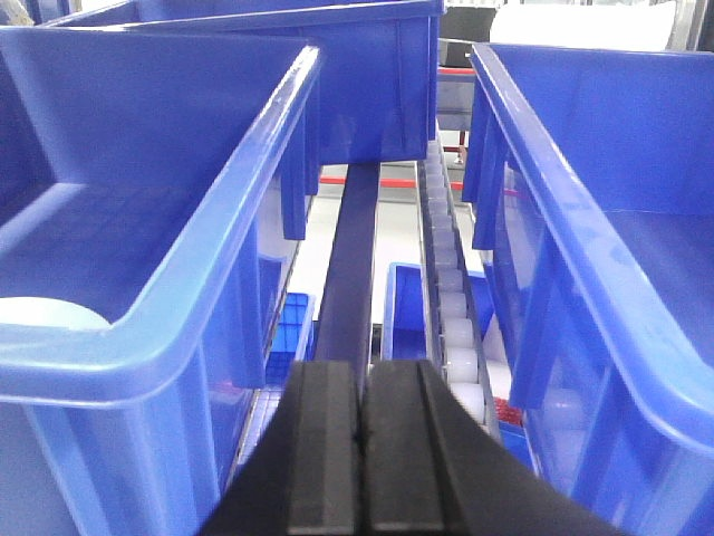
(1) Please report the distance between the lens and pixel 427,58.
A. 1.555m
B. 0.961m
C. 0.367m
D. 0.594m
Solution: D
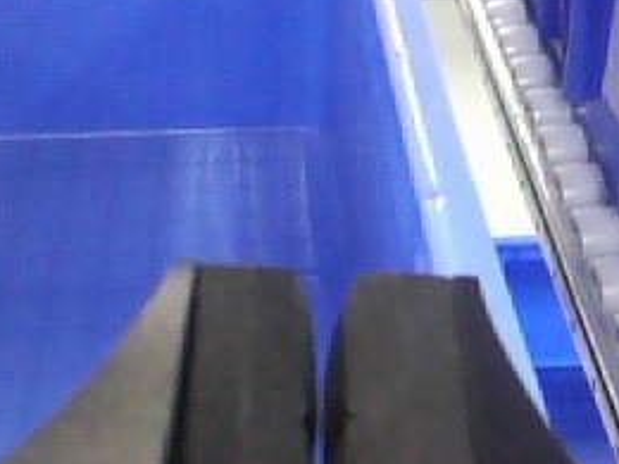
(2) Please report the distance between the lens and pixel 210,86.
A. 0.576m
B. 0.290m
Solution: A
